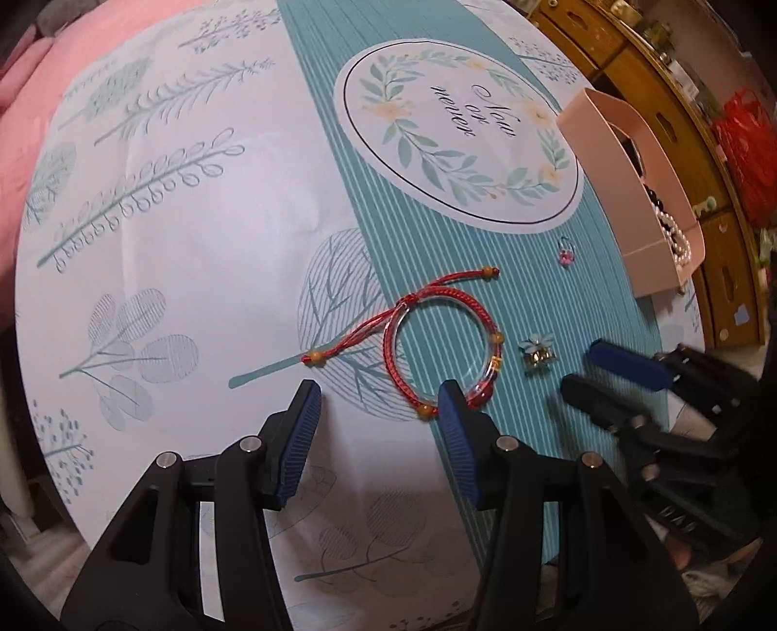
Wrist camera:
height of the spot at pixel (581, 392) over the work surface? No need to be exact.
Its height is 3cm.
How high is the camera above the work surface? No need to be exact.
The camera is at 14cm.
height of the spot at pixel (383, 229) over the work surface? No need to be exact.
It's 0cm up.
